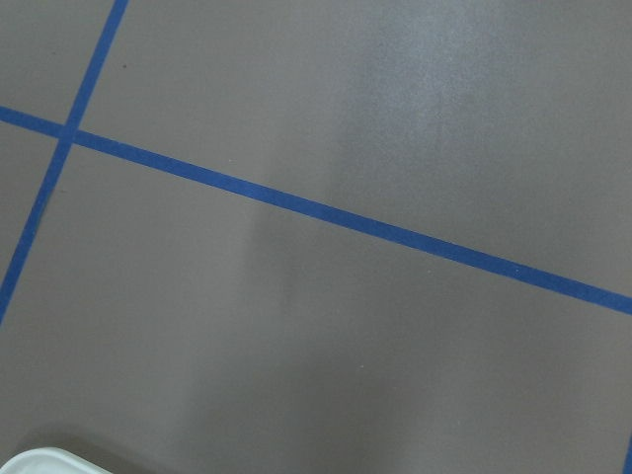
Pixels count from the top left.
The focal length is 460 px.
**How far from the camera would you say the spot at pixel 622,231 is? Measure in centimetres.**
Roughly 28.1 cm from the viewpoint.

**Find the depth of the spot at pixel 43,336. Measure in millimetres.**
Somewhere near 298 mm.

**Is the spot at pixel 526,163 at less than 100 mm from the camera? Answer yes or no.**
No.

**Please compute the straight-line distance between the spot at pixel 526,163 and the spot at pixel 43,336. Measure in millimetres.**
approx 333 mm

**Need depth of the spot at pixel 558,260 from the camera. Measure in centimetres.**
Looks like 28.1 cm.

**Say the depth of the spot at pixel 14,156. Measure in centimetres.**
Around 31.5 cm.

